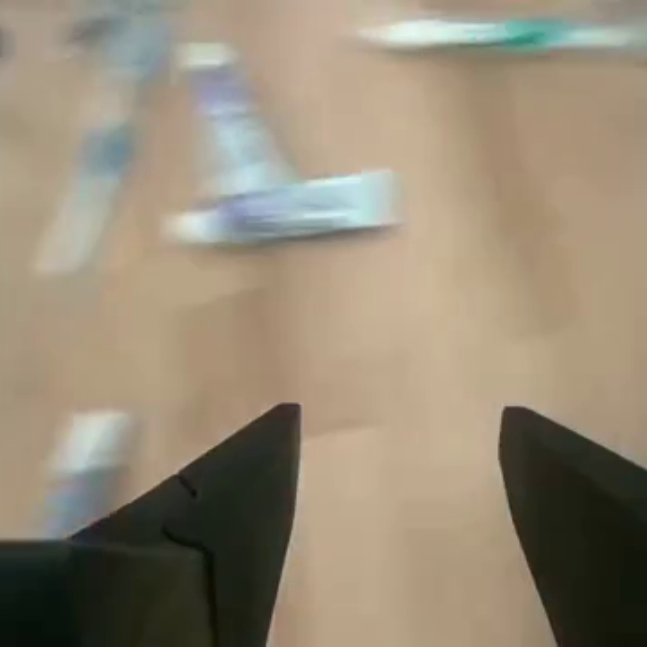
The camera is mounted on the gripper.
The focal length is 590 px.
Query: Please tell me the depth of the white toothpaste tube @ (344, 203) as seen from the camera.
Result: roughly 27.3 cm
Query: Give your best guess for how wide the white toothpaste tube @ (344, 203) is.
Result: roughly 2.3 cm
